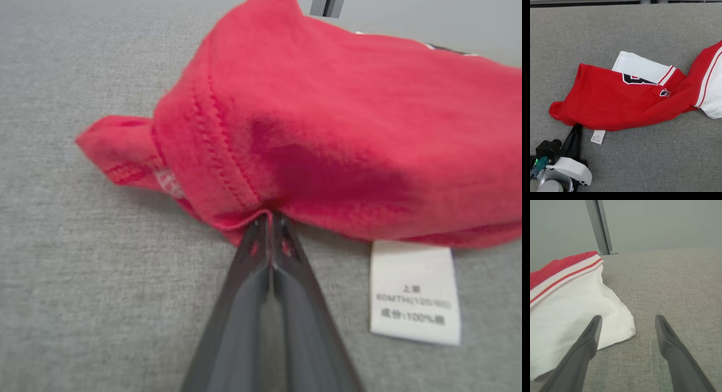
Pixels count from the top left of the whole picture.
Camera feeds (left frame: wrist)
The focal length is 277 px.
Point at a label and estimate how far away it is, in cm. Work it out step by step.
Location: (415, 293)
Edge pixels: (414, 341), (417, 244)
Size in the image = √((417 - 414)² + (341 - 244)²) = 97 px
Real size ≈ 3.4 cm
Distance = focal length × real size / size in the image = 277 × 3.4 / 97 = 9.7 cm
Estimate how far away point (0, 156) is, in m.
0.103
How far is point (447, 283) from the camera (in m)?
0.096
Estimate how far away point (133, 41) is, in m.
0.176
